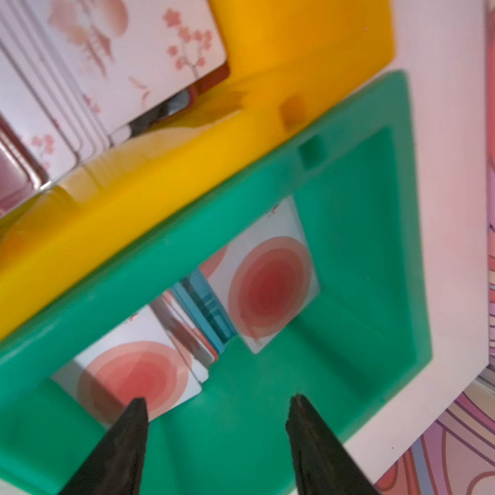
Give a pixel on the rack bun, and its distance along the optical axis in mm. I can't find the rack bun in this picture.
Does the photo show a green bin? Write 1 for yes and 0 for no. 1
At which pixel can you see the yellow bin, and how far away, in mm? 138,209, 60 mm
